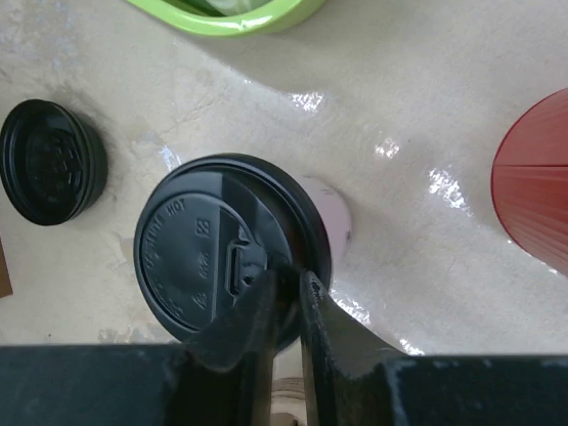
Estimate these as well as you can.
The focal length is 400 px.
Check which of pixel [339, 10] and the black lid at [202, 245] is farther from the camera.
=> pixel [339, 10]
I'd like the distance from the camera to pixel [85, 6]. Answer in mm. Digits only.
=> 304
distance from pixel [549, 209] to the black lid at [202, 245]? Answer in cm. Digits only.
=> 13
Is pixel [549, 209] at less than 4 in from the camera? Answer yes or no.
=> no
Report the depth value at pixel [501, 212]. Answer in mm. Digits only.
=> 227
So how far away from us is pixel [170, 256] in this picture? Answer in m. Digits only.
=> 0.16
